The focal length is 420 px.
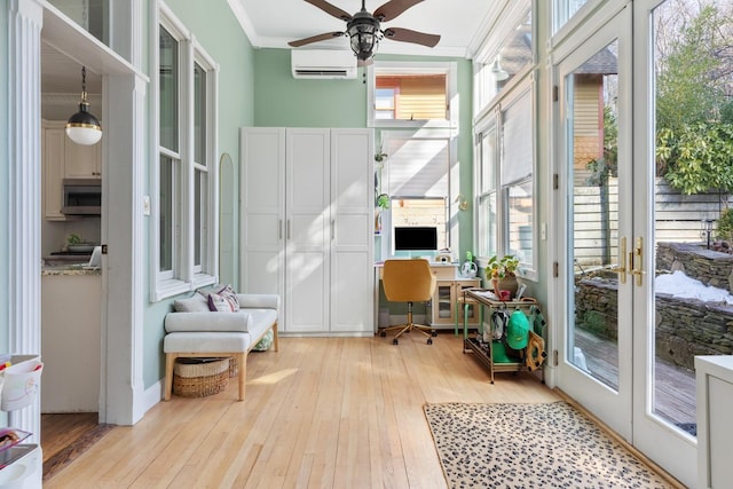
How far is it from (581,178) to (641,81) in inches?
30.6

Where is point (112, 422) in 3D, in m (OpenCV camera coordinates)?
(-1.54, 1.08, 2.55)

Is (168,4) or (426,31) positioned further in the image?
(426,31)

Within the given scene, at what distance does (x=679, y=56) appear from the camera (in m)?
1.99

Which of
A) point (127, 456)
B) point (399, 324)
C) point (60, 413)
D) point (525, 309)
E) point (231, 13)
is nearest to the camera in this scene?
point (127, 456)

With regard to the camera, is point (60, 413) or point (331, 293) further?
point (331, 293)

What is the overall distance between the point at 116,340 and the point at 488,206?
4.07 metres

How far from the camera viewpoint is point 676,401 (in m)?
1.98

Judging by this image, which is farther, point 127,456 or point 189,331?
point 189,331

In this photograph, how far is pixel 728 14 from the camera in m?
1.76

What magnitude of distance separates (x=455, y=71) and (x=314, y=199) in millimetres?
2569

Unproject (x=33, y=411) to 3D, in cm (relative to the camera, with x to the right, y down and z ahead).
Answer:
(-144, 72, 182)

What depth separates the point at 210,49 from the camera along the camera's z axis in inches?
150

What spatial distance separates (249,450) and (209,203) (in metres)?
2.40

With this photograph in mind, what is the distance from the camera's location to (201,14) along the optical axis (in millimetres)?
3596

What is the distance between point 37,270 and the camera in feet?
5.98

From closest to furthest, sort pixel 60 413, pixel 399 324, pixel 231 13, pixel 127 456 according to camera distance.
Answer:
pixel 127 456 → pixel 60 413 → pixel 231 13 → pixel 399 324

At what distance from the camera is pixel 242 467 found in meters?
2.06

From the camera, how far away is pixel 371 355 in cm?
409

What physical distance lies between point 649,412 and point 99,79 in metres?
5.63

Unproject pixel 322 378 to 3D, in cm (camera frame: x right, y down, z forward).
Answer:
(-36, 109, 341)

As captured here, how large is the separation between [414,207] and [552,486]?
392 cm

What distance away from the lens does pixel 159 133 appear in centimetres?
300
